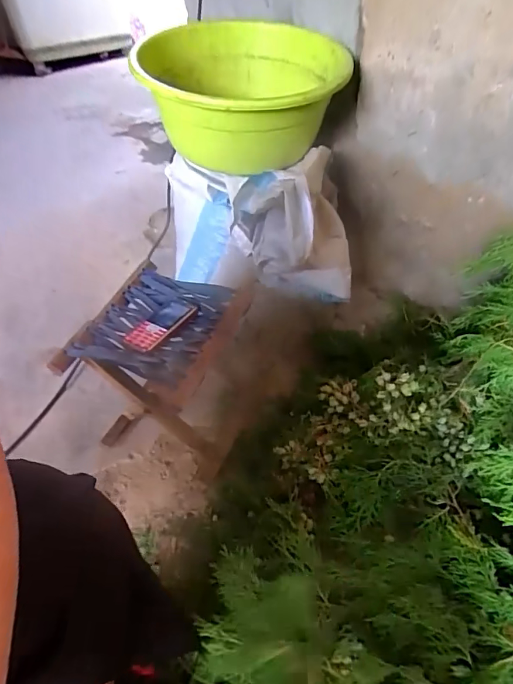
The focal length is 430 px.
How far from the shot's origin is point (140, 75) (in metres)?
0.811

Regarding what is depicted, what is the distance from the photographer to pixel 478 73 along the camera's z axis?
29.77 inches

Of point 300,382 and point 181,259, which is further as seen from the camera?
point 181,259

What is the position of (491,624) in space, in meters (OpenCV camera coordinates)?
(0.222, 0.266, 0.408)

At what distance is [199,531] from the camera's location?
69.6 centimetres

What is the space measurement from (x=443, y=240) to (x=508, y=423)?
488 millimetres

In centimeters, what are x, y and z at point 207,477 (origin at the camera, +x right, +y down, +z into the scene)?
(-8.2, 22.6, 72.3)

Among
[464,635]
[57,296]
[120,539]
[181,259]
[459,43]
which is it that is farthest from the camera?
[57,296]

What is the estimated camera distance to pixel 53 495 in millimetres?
298

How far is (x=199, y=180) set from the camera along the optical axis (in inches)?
38.34

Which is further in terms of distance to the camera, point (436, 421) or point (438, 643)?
point (436, 421)

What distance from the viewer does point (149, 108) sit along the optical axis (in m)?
1.974

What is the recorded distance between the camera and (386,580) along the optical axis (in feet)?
1.531

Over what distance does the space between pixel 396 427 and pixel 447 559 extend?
0.174m

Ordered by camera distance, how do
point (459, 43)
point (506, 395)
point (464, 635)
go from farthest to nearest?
point (459, 43), point (506, 395), point (464, 635)

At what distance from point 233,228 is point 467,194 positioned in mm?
464

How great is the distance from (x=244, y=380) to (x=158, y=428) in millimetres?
190

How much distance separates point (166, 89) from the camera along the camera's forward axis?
2.515 ft

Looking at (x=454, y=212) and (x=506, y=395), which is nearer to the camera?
(x=506, y=395)

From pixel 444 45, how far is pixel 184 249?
0.661 meters

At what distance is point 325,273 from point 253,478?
1.262 feet

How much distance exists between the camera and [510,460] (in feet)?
1.500

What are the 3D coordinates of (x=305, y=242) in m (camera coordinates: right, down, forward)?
(0.081, -0.165, 0.715)
